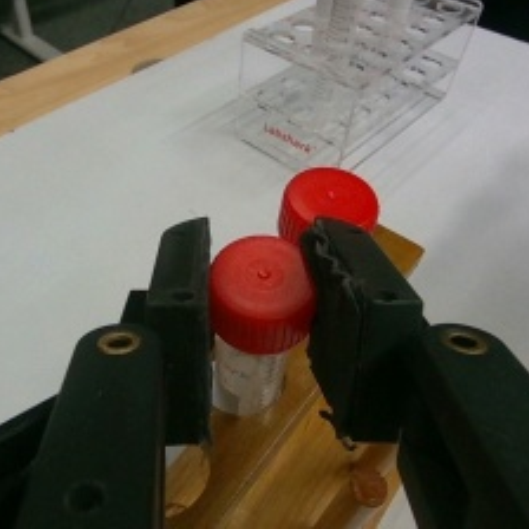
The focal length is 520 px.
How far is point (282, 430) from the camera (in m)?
0.11
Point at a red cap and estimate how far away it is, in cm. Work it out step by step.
Position in the image: (258, 279)
Edge pixels: (262, 237), (262, 353)
Size in the image = 353 − 237 = 116 px
Physical size ≈ 1.9 cm
Distance from the camera = focal length × physical size / size in the image = 520 × 1.9 / 116 = 8.5 cm
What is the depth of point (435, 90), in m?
0.39
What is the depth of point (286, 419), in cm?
11.3
